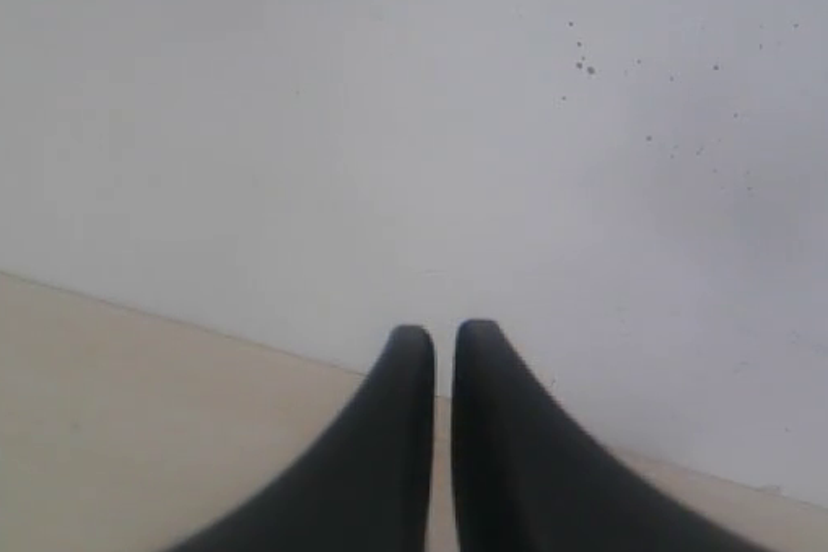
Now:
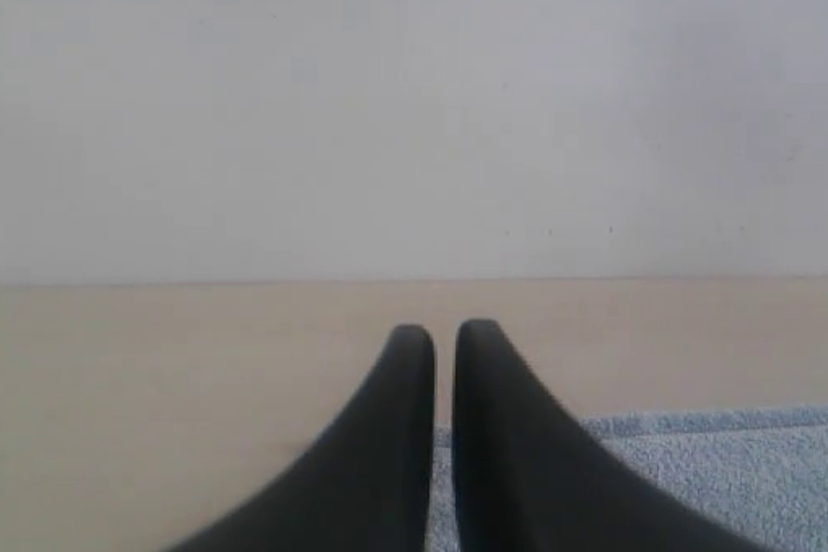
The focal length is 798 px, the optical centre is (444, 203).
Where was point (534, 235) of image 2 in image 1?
hidden
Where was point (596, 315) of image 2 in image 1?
hidden
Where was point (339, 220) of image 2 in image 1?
[301, 295]
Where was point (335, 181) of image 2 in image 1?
[309, 259]
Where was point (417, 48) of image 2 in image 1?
[425, 164]
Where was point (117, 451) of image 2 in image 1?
[18, 502]
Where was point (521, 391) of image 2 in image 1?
on the gripper
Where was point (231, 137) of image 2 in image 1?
[222, 189]
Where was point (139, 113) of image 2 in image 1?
[140, 140]
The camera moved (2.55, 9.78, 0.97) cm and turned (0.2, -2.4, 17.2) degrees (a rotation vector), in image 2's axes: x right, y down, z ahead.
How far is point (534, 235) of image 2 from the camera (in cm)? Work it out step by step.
Same point in image 1: hidden, so can't triangulate
Depth ≈ 70.1 cm
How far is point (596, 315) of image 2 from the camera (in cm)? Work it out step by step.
Same point in image 1: hidden, so can't triangulate
Depth ≈ 65.1 cm
